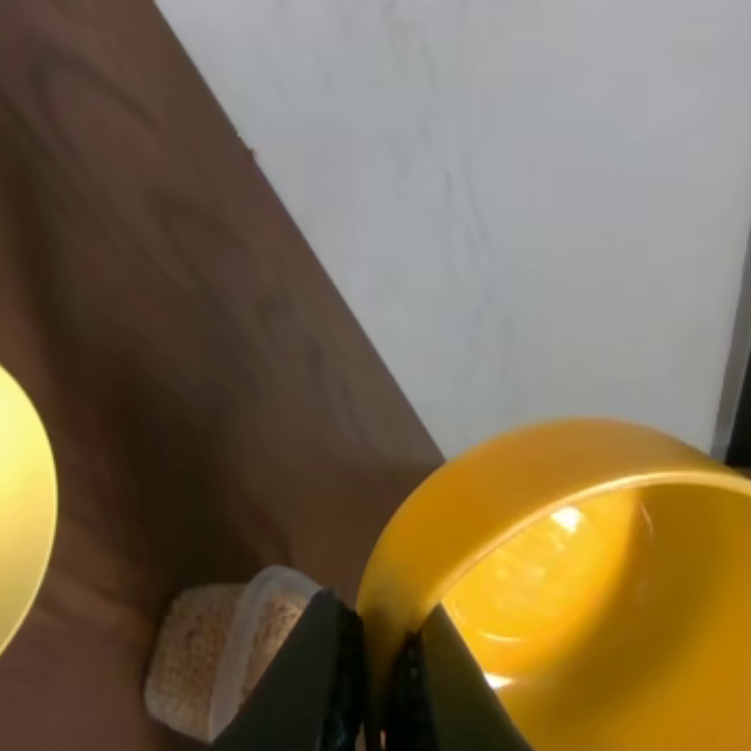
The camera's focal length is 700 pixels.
Q: Is the separation between the yellow bowl seen at (627, 574) and the tool tip below 10 centimetres?
A: yes
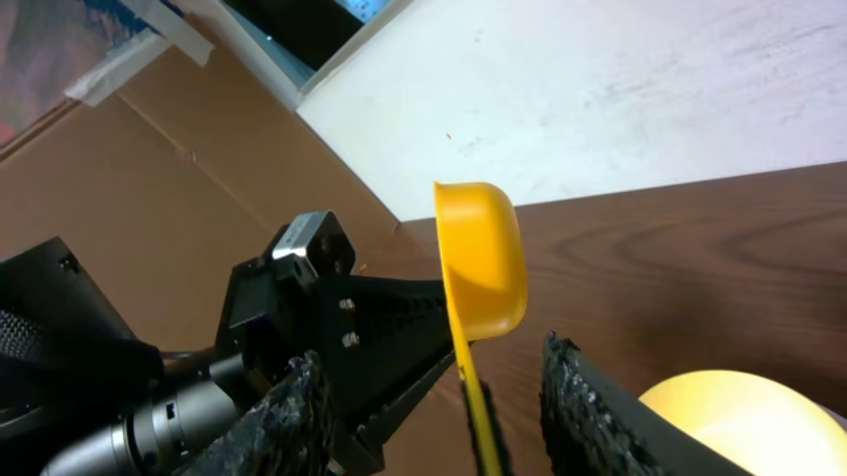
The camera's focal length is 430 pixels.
Q: Is the separation between the yellow scoop seen at (483, 266) and the tool tip below 3 centimetres?
A: no
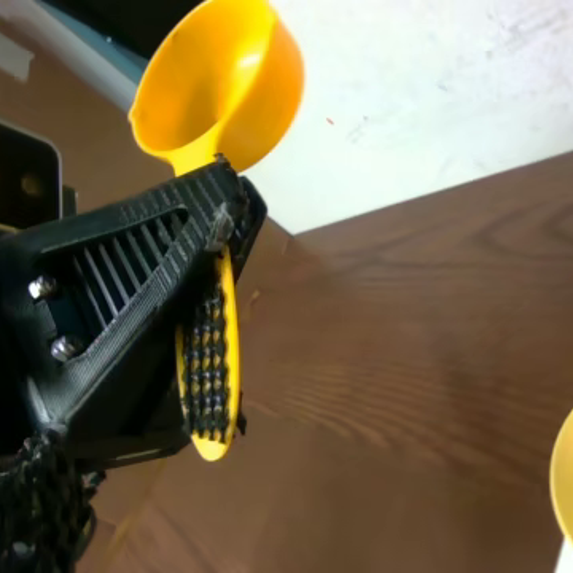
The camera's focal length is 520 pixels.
Q: Is the separation between the yellow bowl seen at (218, 93) and the tool tip below 8 centimetres?
A: no
